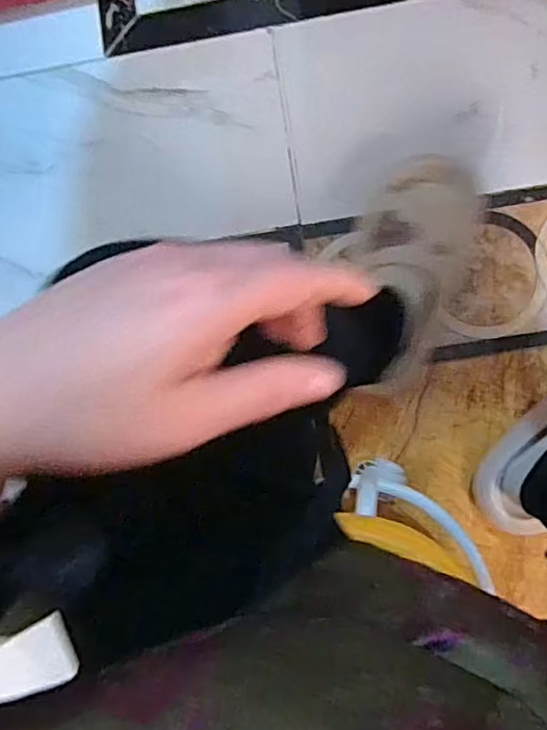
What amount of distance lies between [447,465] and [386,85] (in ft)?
1.480

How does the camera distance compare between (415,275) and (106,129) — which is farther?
(106,129)

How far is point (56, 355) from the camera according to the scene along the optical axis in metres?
0.196

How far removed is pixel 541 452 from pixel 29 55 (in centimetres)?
77.1

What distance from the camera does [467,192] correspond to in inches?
25.17

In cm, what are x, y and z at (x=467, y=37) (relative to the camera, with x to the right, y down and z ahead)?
(23.3, -39.4, 71.4)

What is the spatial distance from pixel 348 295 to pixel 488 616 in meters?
0.205

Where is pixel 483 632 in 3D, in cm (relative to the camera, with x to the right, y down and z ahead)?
(10.5, 13.3, 31.9)

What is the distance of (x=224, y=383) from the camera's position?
8.62 inches

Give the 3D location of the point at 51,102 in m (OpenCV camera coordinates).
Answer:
(-0.277, -0.330, 0.772)

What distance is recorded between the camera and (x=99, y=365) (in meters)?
0.197

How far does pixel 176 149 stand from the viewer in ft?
2.474

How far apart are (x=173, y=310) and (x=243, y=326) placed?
0.026 meters

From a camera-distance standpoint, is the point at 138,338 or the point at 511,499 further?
the point at 511,499

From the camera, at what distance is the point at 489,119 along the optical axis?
71.1 centimetres

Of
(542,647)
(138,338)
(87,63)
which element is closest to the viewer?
(138,338)

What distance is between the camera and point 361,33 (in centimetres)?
72.1

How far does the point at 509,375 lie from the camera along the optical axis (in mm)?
697

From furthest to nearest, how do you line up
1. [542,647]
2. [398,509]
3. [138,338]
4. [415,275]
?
1. [398,509]
2. [415,275]
3. [542,647]
4. [138,338]

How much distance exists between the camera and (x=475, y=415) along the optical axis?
2.310 feet

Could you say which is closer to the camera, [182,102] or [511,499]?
[511,499]

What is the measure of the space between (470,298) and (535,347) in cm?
9.0

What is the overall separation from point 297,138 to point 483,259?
0.864ft
